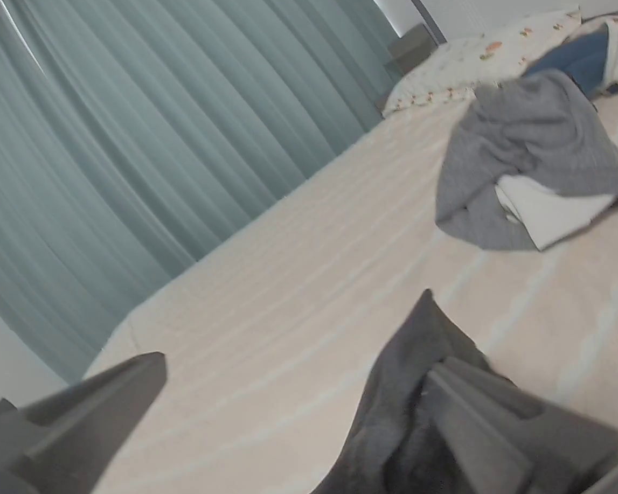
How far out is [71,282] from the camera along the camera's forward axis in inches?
55.00

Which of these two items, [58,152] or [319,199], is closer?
[319,199]

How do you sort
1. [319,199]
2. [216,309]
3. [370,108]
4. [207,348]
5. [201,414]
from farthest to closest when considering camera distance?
[370,108]
[319,199]
[216,309]
[207,348]
[201,414]

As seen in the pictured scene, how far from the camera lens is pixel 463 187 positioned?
320 mm

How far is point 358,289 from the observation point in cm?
39.7

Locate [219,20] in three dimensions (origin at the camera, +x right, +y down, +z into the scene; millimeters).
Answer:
(-426, -1127, 1075)

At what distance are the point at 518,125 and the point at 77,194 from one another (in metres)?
1.822

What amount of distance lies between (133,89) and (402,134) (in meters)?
1.301

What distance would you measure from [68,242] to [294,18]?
1.829 m

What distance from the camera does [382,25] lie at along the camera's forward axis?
1.255 meters

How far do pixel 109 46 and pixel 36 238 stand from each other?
4.089ft

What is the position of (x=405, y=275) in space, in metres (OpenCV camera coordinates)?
(0.126, 0.038, 0.360)

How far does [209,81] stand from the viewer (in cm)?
118.0

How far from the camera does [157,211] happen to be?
1.360 meters

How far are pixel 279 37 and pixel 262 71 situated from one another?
20.7 centimetres

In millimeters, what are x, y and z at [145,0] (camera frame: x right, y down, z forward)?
(-821, -1261, 943)

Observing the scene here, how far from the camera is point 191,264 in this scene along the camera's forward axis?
4.915 ft

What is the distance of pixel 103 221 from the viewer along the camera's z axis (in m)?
1.316

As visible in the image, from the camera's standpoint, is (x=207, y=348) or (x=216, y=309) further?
(x=216, y=309)

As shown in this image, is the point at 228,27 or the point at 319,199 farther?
the point at 228,27

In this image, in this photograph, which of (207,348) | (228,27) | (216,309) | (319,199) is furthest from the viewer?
(228,27)

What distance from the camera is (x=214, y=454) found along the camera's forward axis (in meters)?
0.286

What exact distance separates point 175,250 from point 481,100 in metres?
1.521
